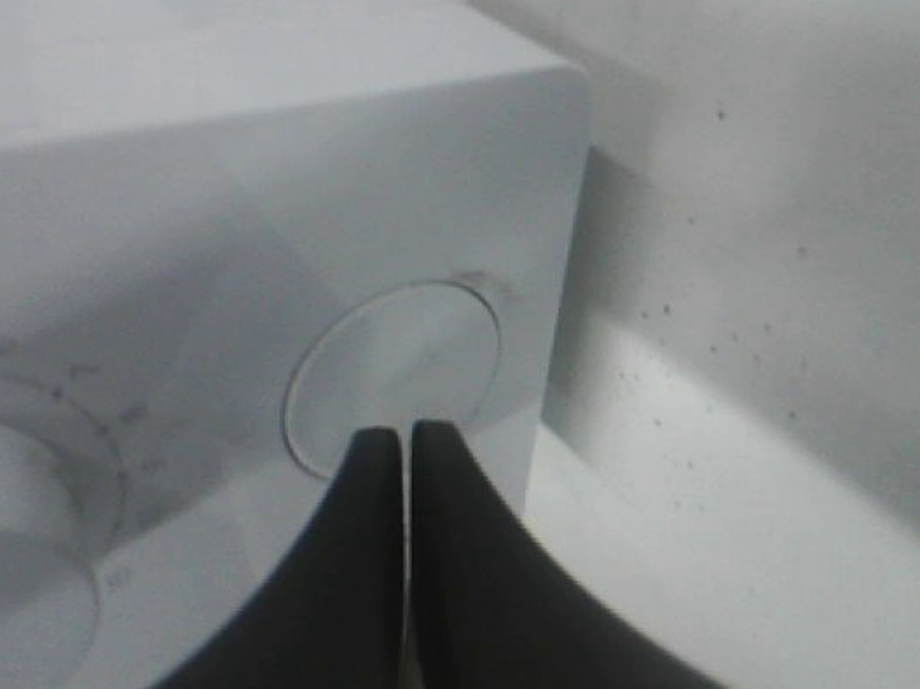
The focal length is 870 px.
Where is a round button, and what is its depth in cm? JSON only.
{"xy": [393, 365], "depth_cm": 11.9}
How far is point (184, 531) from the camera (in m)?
0.115
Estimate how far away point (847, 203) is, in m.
0.104
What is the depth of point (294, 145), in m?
0.095
